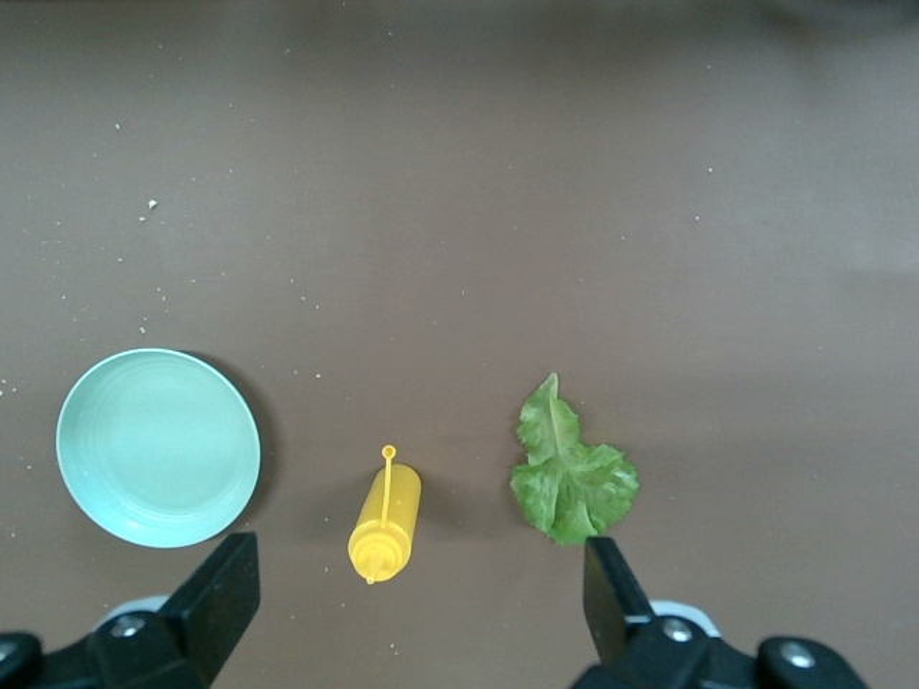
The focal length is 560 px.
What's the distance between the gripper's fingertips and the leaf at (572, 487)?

about 41.0 cm

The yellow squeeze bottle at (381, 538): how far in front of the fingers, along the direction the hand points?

about 23.5 cm

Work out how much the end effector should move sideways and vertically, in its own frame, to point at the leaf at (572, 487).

right 12.2 cm, down 12.3 cm

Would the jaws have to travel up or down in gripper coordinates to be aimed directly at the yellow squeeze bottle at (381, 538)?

down

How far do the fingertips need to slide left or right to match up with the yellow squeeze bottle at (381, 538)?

left 4.8 cm

